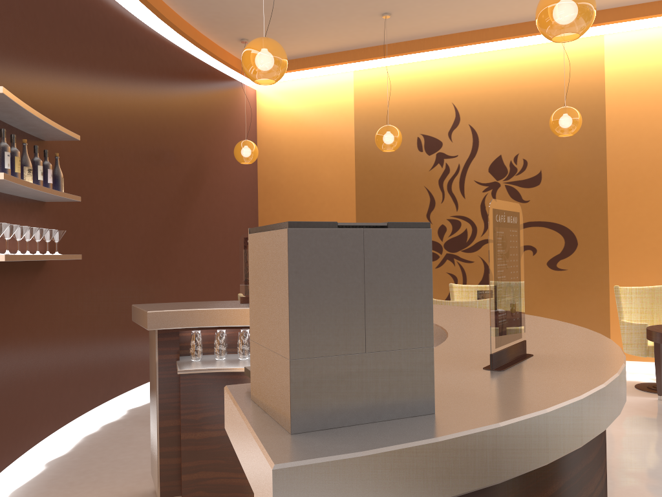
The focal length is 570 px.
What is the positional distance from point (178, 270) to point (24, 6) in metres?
3.24

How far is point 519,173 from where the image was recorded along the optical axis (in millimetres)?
7014

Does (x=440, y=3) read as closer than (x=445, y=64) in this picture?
Yes

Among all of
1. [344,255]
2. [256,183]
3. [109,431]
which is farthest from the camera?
[256,183]

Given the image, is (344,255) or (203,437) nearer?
(344,255)

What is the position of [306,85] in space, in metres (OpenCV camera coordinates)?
(-0.35, -2.31, 8.11)

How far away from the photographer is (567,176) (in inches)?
268

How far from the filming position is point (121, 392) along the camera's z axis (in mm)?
5379

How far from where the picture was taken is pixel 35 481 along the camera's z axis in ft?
11.7

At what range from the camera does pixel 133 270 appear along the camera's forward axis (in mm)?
5632

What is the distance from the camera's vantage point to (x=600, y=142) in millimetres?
6675

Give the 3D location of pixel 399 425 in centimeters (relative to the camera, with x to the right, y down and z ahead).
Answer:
(11, 29, 95)

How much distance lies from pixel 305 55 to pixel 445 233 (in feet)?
9.77

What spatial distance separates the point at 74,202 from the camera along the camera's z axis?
4.61m

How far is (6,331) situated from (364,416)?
334cm

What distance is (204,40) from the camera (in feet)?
22.3

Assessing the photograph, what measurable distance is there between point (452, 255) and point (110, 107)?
171 inches

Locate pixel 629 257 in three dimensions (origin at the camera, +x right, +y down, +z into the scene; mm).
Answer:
(3421, 107, 6559)

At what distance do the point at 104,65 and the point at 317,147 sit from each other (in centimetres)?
342

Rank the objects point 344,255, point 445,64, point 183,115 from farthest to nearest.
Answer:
point 445,64 > point 183,115 > point 344,255

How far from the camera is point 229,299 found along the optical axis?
7.63 m

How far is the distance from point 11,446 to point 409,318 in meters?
3.57
